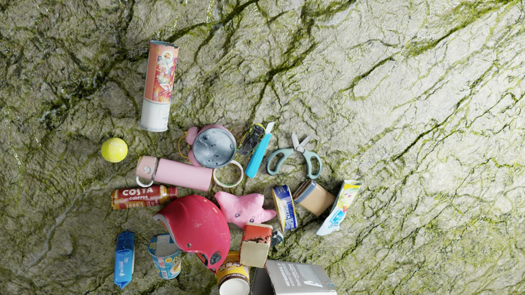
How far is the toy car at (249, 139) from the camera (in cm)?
104.2
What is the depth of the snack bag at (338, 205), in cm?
115.4
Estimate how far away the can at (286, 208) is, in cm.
112.0
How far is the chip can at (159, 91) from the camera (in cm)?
93.0
